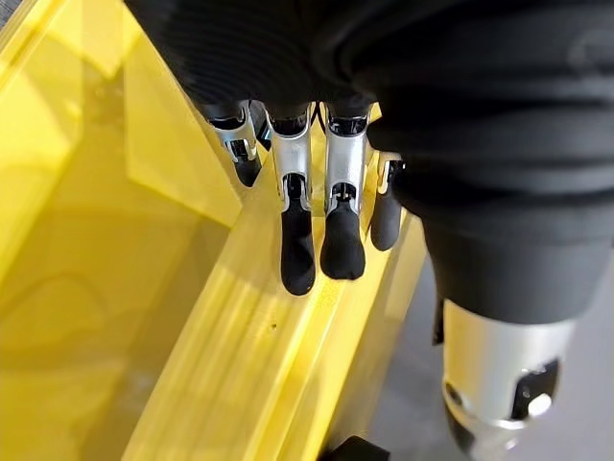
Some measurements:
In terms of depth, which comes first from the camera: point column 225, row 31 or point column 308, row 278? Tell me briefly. Point column 225, row 31 is the nearer one.
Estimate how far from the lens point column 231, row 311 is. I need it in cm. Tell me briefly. 13 cm from the camera.
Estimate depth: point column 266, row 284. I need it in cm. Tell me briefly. Approximately 13 cm.
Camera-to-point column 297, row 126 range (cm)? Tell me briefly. Approximately 12 cm.
